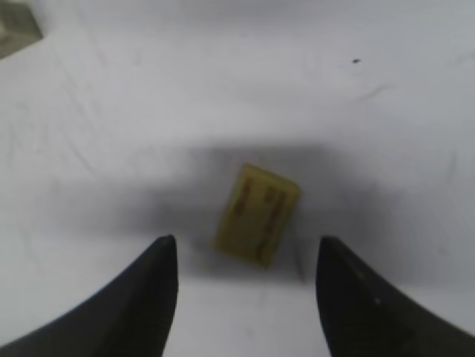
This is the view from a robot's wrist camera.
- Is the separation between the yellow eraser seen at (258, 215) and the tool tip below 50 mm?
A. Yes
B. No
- A. Yes
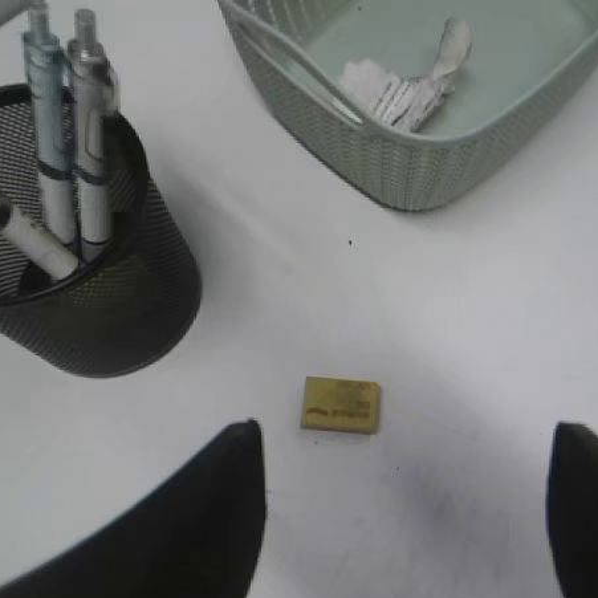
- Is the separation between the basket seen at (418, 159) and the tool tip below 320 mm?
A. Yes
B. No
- A. Yes
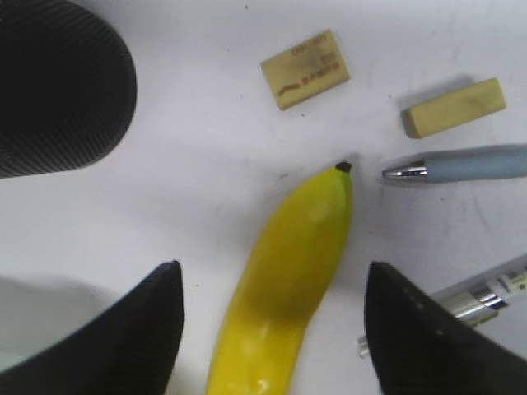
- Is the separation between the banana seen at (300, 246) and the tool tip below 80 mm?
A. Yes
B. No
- A. Yes
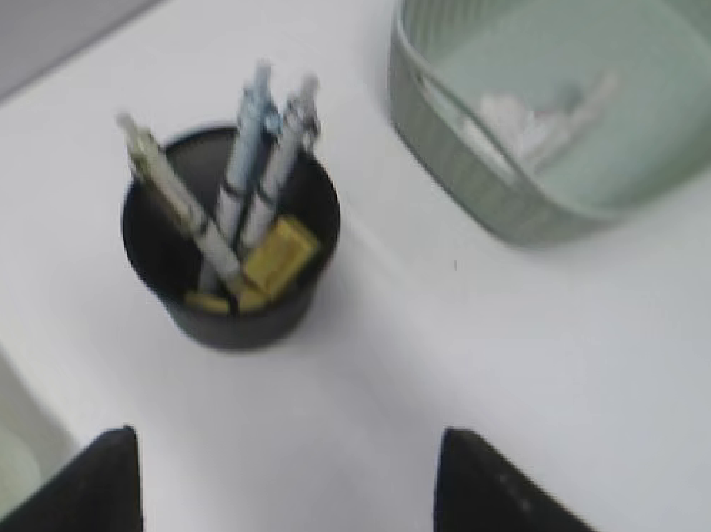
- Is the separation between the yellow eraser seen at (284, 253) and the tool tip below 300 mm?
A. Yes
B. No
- A. Yes
